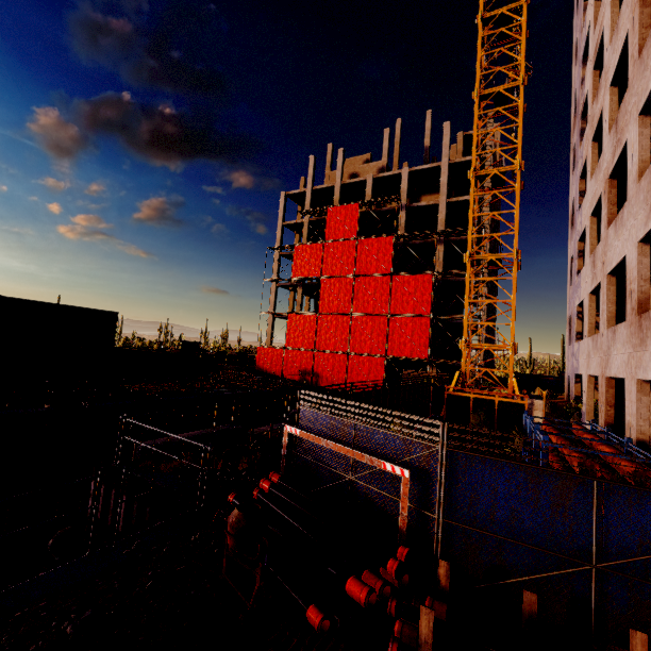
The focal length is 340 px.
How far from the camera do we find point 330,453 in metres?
7.70

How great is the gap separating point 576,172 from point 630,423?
63.6 ft

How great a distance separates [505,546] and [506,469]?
111 centimetres

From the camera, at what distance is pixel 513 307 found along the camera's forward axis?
59.4ft

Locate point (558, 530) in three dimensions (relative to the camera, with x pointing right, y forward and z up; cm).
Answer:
(331, 487, -290)

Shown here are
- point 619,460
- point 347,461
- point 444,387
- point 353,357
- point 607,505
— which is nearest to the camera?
point 607,505

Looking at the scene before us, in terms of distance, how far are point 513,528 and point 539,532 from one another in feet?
1.11

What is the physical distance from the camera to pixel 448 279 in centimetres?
3277

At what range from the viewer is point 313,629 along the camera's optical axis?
15.2ft

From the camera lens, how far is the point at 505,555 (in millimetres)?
5144

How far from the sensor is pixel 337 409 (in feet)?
36.1

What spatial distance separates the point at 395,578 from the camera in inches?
205

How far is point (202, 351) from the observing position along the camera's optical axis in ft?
129

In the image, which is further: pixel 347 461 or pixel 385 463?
pixel 347 461

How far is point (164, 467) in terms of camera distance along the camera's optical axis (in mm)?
9823

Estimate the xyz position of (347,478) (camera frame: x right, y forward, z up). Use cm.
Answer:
(47, 721, -321)

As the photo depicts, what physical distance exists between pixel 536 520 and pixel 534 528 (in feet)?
0.37

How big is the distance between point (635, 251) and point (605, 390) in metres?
5.82

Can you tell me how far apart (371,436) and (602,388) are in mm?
12122

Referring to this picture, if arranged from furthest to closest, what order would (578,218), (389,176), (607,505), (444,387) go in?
(389,176) → (578,218) → (444,387) → (607,505)

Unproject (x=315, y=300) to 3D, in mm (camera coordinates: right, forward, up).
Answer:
(-1273, 44244, 3292)

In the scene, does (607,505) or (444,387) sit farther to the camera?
(444,387)

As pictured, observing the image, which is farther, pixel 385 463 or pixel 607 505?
pixel 385 463
